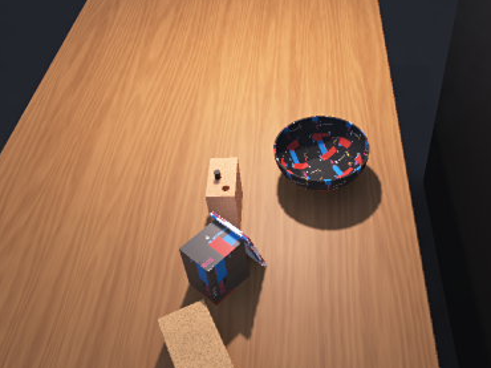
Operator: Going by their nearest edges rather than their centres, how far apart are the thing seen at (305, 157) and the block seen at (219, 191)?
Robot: Approx. 55 mm.
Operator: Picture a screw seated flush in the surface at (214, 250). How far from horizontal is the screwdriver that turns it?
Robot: Approx. 90 deg.
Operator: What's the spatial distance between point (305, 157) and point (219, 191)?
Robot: Approx. 192 mm.
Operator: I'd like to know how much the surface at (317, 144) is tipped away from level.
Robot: Approx. 43 deg.
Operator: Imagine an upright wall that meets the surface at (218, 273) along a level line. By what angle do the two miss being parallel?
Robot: Approx. 1 deg.
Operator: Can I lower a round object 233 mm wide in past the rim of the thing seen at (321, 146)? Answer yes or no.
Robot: No.
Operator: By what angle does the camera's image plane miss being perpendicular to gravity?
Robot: Approx. 44 deg.
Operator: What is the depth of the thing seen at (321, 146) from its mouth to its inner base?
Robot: Approx. 55 mm.
